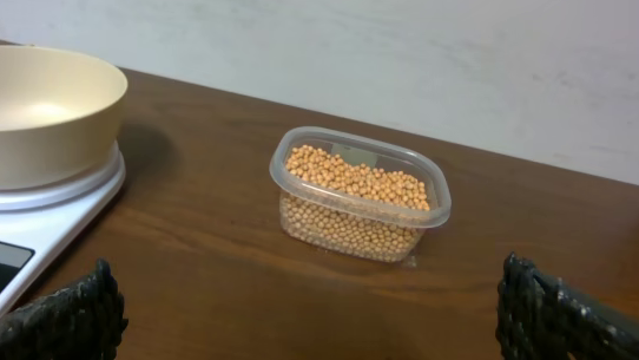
If the camera had to dodge the bowl at x=27, y=100, which way should it dodge, right or left?
right
Within the frame, could more equal-width items be lined up side by side to the left of the bowl at x=27, y=100 than to its right?
no
